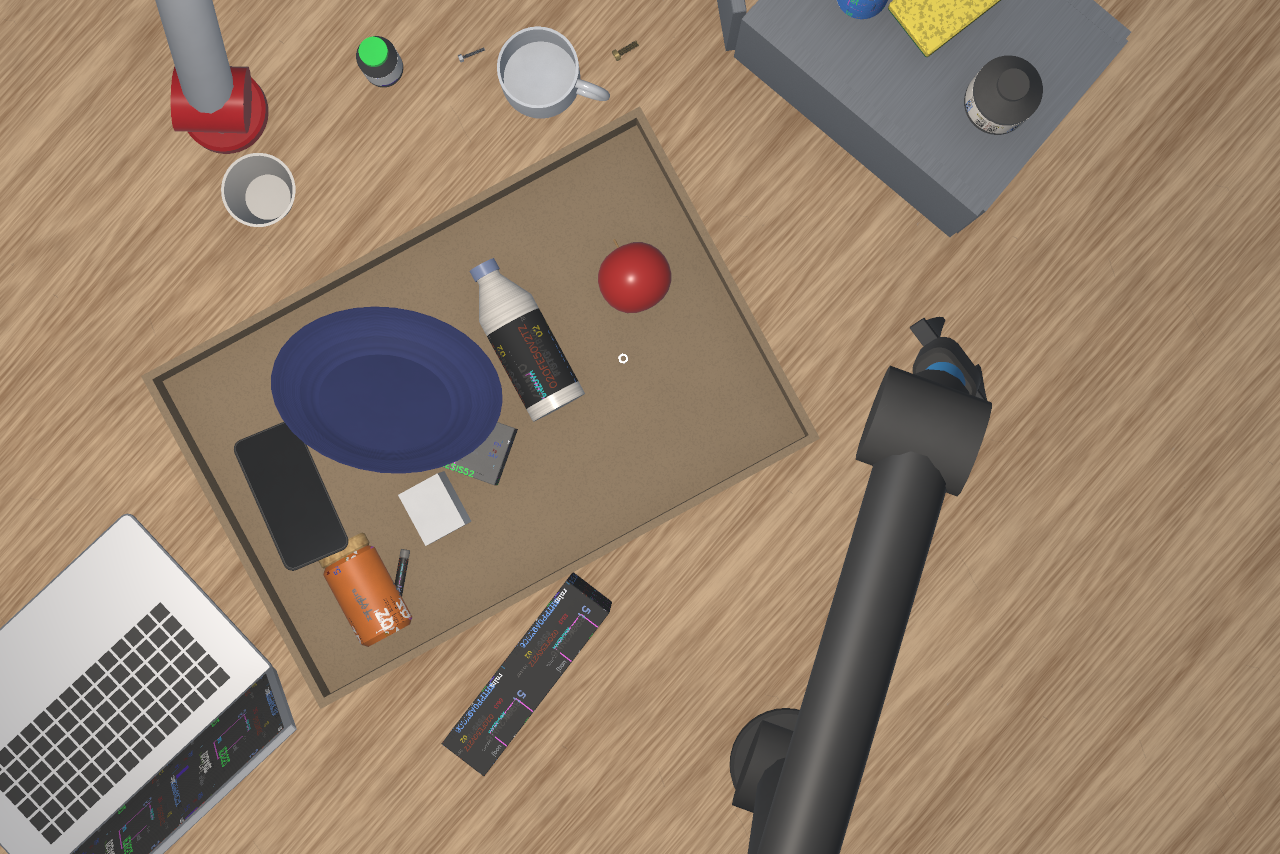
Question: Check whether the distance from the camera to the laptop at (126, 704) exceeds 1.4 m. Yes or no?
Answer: yes

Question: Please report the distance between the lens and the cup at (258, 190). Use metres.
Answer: about 3.41 m

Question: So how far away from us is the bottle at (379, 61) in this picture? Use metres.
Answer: about 3.28 m

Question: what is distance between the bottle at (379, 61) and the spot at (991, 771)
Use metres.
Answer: about 1.00 m

